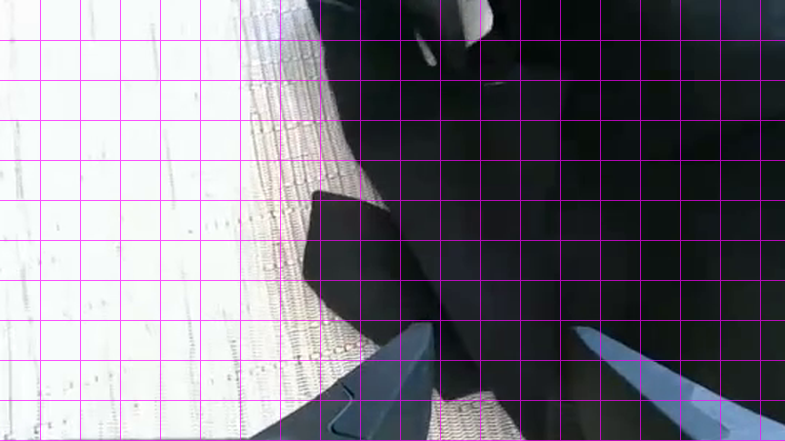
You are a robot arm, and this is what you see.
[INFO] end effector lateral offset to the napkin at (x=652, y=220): 5.2 cm to the right
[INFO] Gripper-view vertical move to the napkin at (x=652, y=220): up
